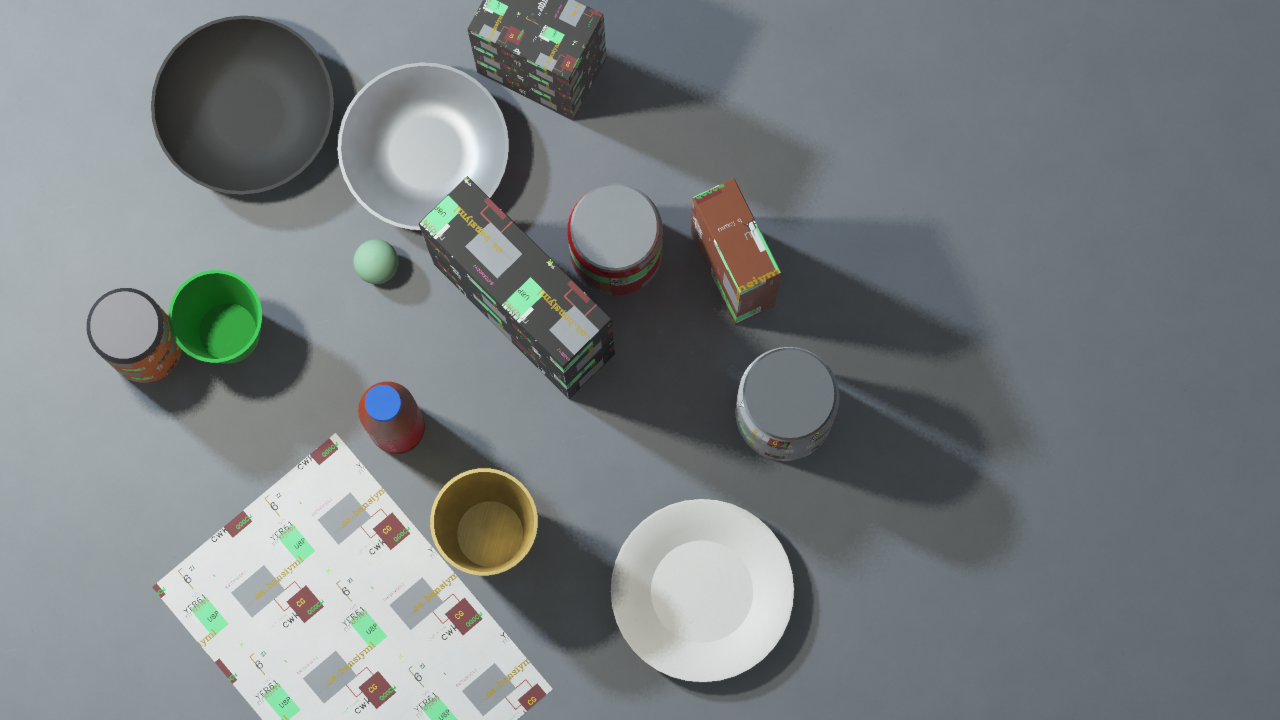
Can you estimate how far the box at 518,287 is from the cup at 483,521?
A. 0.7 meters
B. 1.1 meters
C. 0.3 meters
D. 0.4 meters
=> C
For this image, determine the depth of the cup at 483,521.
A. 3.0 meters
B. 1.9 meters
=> A
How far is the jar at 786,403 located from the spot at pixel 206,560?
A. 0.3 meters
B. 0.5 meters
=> B
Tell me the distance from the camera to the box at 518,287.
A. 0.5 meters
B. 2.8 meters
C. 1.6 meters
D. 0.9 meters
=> B
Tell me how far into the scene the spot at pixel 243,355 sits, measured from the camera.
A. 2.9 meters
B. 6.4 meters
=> A
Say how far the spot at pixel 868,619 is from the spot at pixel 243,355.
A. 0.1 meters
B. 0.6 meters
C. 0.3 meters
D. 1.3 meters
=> B
